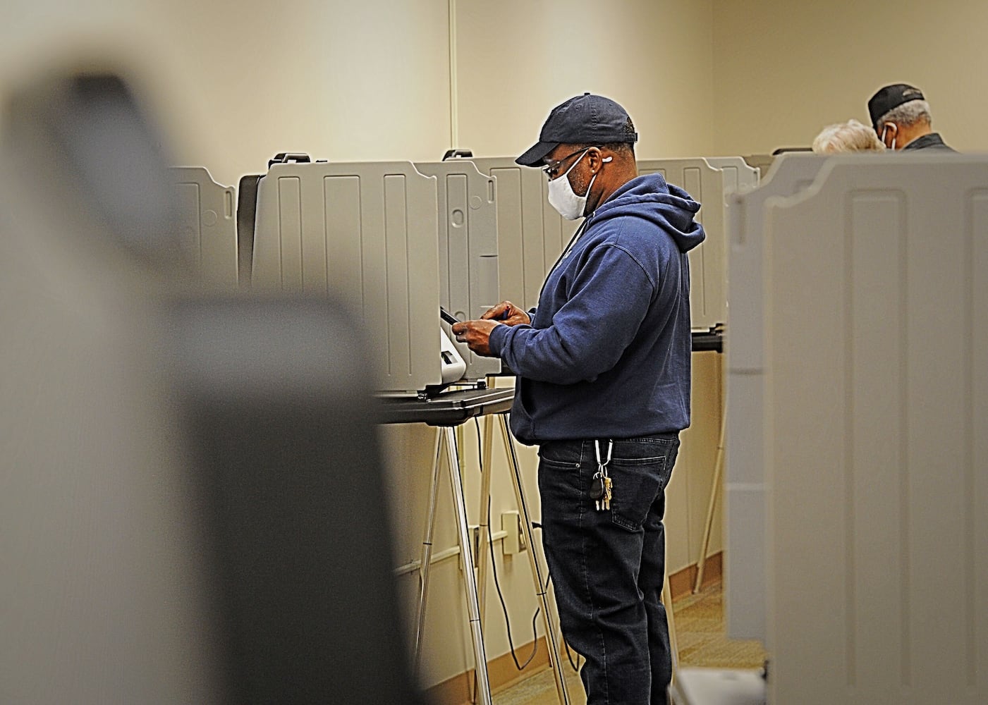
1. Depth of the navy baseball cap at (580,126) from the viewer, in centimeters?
It's 386.2 cm away.
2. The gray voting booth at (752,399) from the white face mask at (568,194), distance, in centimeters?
Approximately 168.2 cm.
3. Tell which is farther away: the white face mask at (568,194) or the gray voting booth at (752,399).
It's the white face mask.
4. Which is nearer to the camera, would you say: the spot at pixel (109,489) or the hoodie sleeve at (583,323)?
That's the spot at pixel (109,489).
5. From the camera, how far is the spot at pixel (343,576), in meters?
Estimated at 1.858 m.
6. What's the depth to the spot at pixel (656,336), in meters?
About 3.755 m.
